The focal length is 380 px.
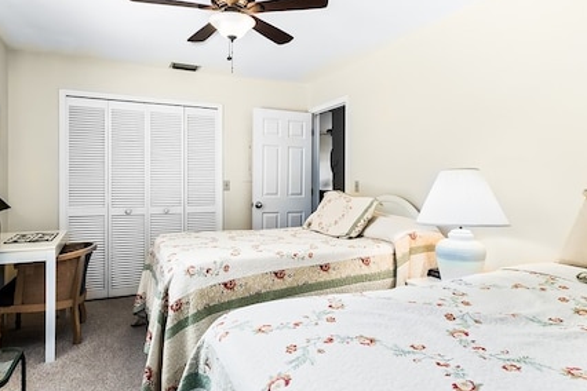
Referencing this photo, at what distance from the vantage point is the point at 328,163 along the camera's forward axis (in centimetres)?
550

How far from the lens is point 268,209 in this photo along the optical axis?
458 cm

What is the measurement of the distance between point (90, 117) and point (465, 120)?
356cm

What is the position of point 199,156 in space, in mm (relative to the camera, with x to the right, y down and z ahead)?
(-1109, -463, 4374)

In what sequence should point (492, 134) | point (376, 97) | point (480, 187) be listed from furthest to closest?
1. point (376, 97)
2. point (492, 134)
3. point (480, 187)

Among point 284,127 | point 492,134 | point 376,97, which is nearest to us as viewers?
point 492,134

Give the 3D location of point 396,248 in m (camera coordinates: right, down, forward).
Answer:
(0.74, 0.38, 2.74)

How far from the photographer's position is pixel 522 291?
1.48 metres

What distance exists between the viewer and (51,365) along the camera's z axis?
248cm

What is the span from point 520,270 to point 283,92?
3.59 meters

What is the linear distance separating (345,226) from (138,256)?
7.82 ft

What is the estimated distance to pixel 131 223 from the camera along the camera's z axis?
4079 mm

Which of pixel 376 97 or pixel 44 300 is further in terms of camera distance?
pixel 376 97

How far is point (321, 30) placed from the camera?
3.13 m

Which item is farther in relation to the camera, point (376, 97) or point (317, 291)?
point (376, 97)

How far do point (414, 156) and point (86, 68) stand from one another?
3392 millimetres

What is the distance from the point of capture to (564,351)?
99cm

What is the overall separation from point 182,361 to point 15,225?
2717 mm

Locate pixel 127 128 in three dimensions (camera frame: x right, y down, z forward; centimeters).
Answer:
(-180, -73, 403)

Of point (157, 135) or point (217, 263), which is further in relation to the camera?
point (157, 135)

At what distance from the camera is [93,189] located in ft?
12.9

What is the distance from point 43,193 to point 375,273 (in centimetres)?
332

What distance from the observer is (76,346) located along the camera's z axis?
277 centimetres
